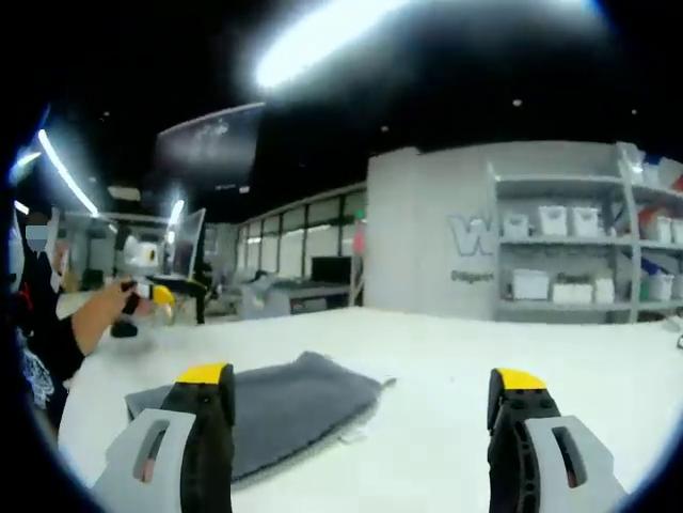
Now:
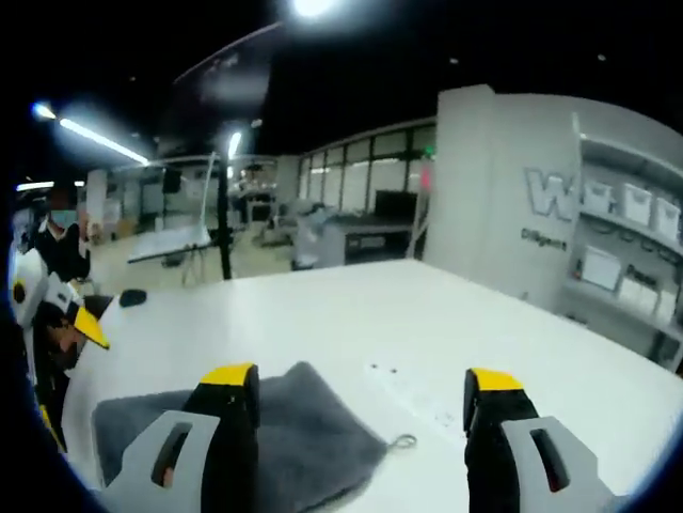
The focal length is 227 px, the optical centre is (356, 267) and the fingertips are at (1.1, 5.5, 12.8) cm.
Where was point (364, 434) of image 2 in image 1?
[363, 377]
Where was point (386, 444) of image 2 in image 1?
[380, 382]
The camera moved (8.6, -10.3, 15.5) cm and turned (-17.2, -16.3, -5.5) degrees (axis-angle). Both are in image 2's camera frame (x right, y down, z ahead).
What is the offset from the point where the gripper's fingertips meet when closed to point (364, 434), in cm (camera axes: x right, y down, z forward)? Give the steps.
Match in image 1: (363, 377)
Lens distortion: too large to triangulate
Depth by eye: about 19.5 cm
Right of the camera: about 0.8 cm
Down from the camera: about 17.9 cm
Offset = (right, down, depth) - fingertips = (0.8, 17.9, 19.5) - (1.1, 5.5, 12.8) = (-0.3, 12.4, 6.7) cm
Between the fingers? no
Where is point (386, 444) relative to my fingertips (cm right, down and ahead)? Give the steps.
Match in image 1: (380, 382)
Lens distortion: too large to triangulate
Depth by eye: about 18.8 cm
Right of the camera: about 3.2 cm
Down from the camera: about 19.1 cm
Offset = (right, down, depth) - fingertips = (3.2, 19.1, 18.8) - (1.1, 5.5, 12.8) = (2.1, 13.6, 6.0) cm
Between the fingers? no
